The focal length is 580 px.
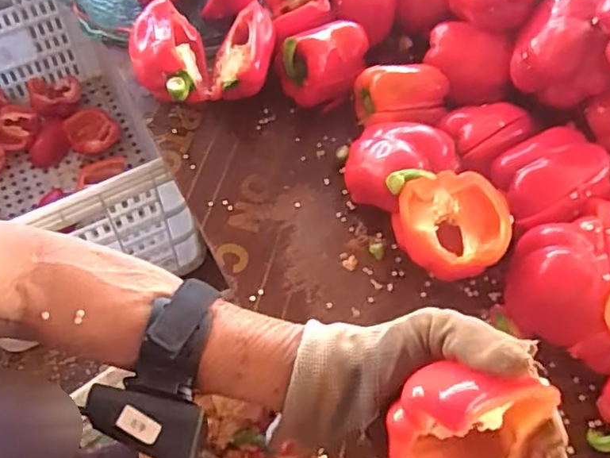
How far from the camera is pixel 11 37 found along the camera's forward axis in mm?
955

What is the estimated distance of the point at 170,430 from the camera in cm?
33.1

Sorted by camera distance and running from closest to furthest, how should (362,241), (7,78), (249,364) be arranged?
(249,364), (362,241), (7,78)

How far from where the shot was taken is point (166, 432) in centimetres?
33.1

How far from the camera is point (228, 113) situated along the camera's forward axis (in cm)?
62.4

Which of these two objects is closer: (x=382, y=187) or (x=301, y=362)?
(x=301, y=362)

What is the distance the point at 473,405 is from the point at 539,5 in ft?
1.382

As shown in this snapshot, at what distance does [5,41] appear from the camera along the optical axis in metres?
0.955

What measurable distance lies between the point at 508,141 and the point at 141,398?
1.317 ft

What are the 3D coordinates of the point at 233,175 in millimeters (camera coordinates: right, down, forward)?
(-74, -55, 589)

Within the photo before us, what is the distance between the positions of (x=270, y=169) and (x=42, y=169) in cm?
59.1

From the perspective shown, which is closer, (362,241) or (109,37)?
(362,241)

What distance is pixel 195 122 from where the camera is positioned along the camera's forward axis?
614mm

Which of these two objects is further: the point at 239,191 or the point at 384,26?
the point at 384,26

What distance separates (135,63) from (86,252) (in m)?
0.301

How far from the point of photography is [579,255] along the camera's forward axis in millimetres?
467

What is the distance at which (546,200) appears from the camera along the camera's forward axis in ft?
1.692

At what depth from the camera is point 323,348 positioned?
350mm

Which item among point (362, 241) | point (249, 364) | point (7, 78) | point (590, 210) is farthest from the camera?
point (7, 78)

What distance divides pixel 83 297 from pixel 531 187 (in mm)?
380

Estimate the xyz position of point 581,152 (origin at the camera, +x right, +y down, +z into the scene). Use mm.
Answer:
(239, -69, 535)

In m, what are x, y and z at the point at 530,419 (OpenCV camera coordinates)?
(0.111, 0.094, 0.315)

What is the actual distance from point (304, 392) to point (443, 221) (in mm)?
214
